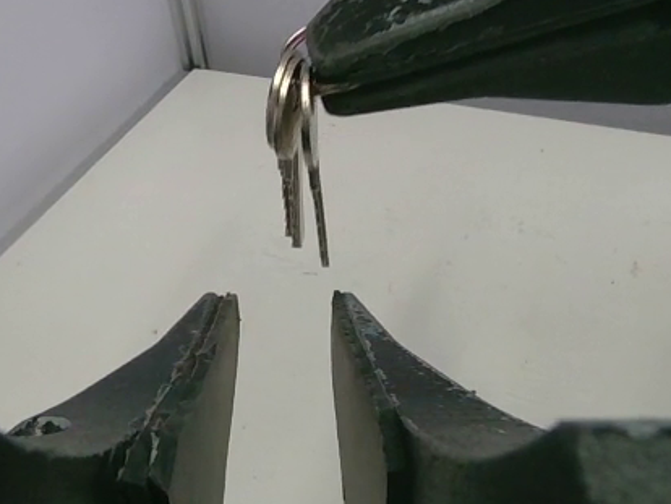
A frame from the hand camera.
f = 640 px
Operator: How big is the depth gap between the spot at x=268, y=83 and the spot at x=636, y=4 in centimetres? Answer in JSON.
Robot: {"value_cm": 66.6}
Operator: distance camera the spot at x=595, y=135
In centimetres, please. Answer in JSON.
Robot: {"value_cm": 65.9}
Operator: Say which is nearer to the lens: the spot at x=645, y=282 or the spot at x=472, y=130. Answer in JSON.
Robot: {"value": "spot at x=645, y=282"}
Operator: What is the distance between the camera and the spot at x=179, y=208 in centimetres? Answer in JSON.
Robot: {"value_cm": 61.1}
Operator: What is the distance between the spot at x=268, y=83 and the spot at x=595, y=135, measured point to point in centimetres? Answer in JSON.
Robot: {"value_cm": 37.4}
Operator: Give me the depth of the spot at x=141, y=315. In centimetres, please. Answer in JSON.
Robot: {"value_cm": 51.6}
